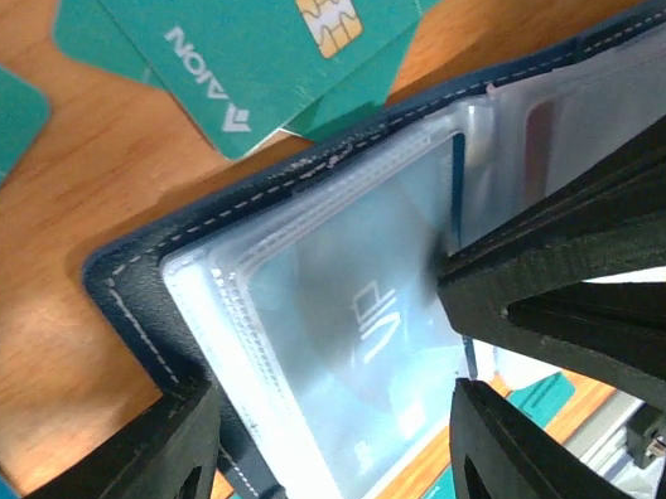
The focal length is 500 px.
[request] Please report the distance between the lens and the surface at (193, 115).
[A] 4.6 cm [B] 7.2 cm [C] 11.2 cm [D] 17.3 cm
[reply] B
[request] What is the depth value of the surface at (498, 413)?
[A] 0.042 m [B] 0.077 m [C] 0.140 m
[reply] B
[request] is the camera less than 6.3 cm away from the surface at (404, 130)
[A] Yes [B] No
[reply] B
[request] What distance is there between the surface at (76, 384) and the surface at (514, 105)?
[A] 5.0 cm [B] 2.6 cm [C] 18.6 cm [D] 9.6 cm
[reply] D
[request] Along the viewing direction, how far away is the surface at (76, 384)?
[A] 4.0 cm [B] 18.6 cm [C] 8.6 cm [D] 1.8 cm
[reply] C
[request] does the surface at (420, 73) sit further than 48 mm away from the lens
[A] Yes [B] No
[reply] A
